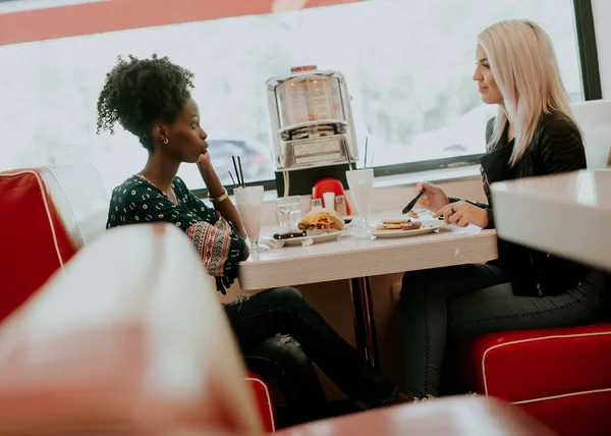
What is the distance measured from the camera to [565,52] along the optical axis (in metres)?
3.06

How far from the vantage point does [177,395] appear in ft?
0.67

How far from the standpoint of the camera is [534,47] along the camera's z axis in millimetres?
2041

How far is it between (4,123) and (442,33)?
212cm

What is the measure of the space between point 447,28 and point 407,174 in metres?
0.71

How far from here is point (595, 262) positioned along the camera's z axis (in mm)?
482

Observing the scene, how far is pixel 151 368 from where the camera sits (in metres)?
0.22

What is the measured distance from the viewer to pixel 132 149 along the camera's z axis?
3021 millimetres

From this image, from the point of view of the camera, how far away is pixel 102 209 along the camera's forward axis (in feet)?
6.60

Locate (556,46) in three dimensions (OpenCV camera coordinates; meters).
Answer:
(1.20, -0.82, 3.05)

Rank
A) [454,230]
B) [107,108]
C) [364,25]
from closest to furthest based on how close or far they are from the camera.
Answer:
[454,230]
[107,108]
[364,25]

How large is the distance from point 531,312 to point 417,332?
0.33 metres

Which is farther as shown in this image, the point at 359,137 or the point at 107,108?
the point at 359,137

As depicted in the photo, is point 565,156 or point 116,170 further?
point 116,170

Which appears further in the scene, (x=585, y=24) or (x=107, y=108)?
(x=585, y=24)

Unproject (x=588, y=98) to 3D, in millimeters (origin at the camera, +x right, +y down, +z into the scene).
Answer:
(1351, -572, 3041)

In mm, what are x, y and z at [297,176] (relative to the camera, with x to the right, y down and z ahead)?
(-30, -164, 2533)

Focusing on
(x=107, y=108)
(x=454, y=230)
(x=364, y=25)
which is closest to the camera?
(x=454, y=230)

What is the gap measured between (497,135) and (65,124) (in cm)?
199

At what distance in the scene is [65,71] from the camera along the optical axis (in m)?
3.01

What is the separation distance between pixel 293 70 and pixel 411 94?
2.35ft

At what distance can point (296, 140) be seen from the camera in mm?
2441

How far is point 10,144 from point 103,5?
0.80 m
